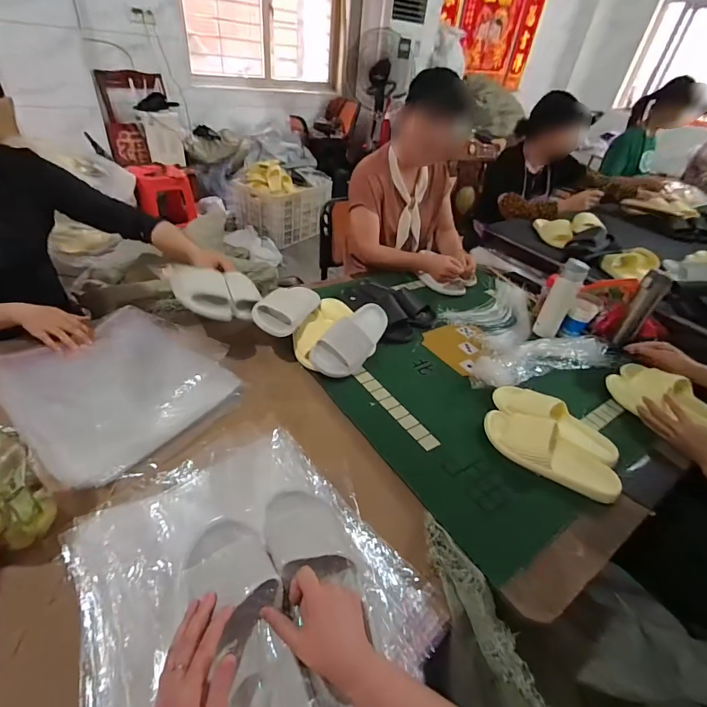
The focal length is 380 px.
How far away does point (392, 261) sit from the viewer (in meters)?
1.339

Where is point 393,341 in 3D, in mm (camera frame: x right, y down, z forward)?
(106, -32, 1008)

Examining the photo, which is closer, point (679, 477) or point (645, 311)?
point (679, 477)

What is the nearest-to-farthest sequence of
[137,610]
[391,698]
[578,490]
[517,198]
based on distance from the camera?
[391,698] → [137,610] → [578,490] → [517,198]

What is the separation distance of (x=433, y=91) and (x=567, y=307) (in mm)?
783

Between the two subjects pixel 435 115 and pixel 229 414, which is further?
pixel 435 115

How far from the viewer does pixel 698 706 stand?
2.101ft

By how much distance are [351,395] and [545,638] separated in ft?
2.058

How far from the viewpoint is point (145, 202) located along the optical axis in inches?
92.75

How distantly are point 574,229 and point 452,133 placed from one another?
0.611 m

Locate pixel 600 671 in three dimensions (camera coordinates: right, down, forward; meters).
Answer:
(0.469, 0.603, 0.724)

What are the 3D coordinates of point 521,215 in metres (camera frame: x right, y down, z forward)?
(0.759, -0.624, 1.727)

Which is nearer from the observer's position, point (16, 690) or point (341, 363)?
point (16, 690)

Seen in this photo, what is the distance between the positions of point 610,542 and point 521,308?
0.765 metres

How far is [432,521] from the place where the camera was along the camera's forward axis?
61.3 cm

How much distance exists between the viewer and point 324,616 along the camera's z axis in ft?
1.483

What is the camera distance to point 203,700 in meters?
0.378

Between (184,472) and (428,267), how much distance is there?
970 mm

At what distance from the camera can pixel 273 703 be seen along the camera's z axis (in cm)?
41.3

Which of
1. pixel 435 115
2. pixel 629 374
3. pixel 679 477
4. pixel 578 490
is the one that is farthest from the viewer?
pixel 435 115

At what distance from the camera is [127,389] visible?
2.579 feet

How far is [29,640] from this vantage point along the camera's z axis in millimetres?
465

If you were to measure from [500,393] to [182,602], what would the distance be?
708mm
